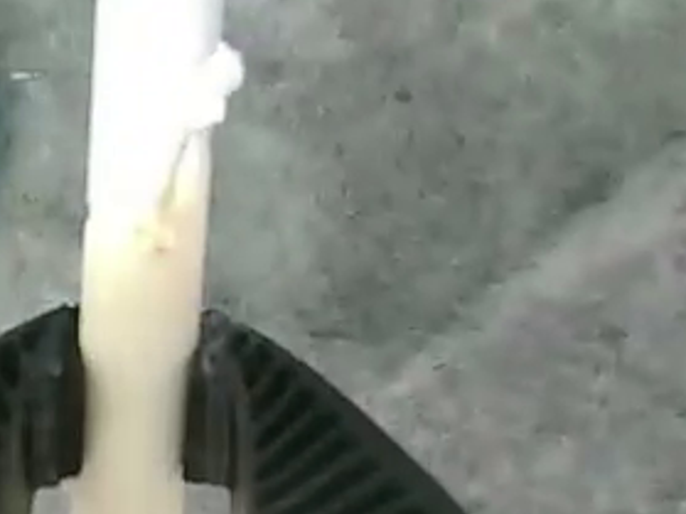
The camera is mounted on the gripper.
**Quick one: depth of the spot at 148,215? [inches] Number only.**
4.8

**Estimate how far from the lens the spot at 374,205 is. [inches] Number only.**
7.0

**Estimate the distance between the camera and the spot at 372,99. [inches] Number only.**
6.9

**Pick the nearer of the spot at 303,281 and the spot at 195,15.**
spot at 195,15

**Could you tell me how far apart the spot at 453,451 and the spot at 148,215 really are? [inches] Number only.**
3.4

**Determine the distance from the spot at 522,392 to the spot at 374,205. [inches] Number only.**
1.6

